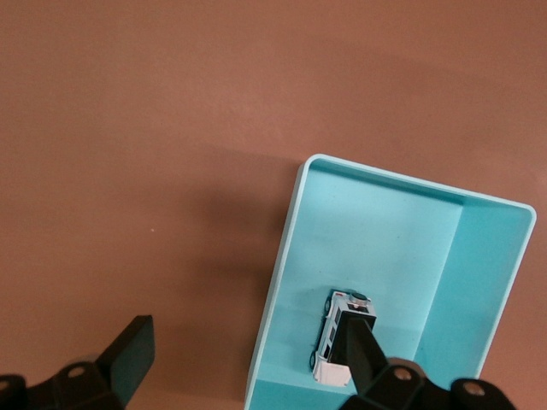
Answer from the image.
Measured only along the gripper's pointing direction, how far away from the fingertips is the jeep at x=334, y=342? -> The forward offset of the jeep at x=334, y=342 from the gripper's fingertips along the gripper's pointing direction is 0.213 metres.
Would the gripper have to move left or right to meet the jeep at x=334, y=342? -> To grasp the jeep at x=334, y=342, the jaws have to slide right.
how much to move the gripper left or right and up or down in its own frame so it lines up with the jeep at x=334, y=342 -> To center the jeep at x=334, y=342 on the tool axis, the gripper moves 0.083 metres to the right and 0.128 metres down.
